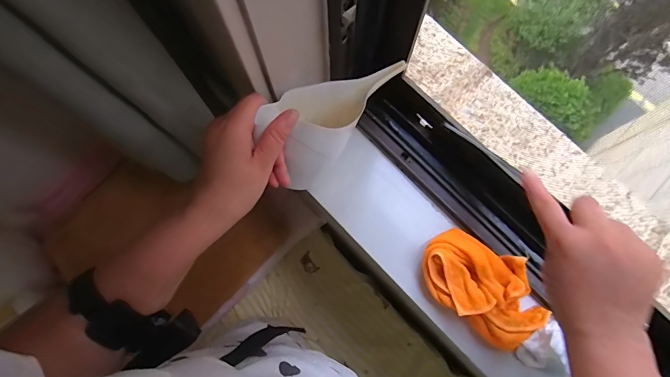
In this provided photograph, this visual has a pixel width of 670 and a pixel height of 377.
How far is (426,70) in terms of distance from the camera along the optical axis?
0.600 metres

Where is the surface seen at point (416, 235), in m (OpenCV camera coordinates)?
(0.108, 0.063, 0.509)

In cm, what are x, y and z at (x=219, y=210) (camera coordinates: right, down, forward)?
(-10.2, 2.0, 33.2)

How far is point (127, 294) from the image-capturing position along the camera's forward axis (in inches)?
12.59

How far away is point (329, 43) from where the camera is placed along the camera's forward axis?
41.9 centimetres

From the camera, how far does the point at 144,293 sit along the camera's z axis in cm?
32.4

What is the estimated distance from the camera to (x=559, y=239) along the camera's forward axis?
1.122 feet

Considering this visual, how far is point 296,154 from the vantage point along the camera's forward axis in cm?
41.9

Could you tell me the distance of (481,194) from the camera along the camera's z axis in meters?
0.498

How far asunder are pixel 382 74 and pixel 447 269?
241 millimetres

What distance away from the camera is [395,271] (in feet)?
1.659

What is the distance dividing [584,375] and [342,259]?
605 mm

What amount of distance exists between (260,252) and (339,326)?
25.5cm

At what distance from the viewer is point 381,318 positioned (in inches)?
33.52

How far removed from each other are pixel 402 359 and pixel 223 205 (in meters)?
0.660

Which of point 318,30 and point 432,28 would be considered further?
point 432,28

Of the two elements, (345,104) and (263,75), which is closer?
(263,75)

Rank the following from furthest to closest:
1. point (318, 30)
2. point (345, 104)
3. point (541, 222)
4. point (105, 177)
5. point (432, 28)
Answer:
1. point (105, 177)
2. point (432, 28)
3. point (345, 104)
4. point (318, 30)
5. point (541, 222)

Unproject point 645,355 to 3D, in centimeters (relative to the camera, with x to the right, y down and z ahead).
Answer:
(25.2, 13.6, 31.1)

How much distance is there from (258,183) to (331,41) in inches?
7.12

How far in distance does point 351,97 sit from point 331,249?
1.688 feet

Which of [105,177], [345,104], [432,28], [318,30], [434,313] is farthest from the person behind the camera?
[105,177]

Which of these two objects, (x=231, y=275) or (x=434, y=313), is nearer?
(x=434, y=313)
